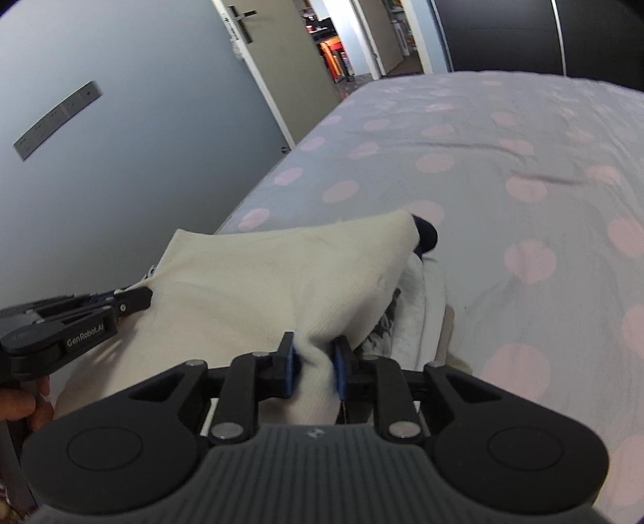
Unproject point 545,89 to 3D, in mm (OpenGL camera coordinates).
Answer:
(669, 535, -573)

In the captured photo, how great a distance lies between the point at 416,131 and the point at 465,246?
0.382 meters

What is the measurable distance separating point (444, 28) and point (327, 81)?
1001 millimetres

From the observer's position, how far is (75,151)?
83.7cm

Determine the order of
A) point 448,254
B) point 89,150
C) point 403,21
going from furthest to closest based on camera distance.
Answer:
point 403,21
point 89,150
point 448,254

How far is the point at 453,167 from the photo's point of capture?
472 mm

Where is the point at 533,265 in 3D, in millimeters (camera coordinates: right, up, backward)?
(258, 6, -295)

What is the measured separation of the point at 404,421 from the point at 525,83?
1050mm

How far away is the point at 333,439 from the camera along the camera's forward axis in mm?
54

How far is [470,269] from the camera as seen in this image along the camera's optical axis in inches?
13.10

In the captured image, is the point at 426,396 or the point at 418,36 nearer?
the point at 426,396

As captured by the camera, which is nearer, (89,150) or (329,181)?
(329,181)

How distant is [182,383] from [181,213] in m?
1.433

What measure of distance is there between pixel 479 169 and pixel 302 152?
46.0cm

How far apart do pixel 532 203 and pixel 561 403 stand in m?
0.289

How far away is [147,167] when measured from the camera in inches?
44.32

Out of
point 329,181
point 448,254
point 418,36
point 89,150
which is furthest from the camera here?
point 418,36

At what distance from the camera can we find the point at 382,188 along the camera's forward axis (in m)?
0.506

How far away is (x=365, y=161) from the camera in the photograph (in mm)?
591

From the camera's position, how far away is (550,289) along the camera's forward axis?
267 mm

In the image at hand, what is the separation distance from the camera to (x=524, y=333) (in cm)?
25.4

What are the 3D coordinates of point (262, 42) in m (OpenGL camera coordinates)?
(-0.324, 1.303, -1.331)

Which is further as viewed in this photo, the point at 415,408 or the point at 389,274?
the point at 389,274
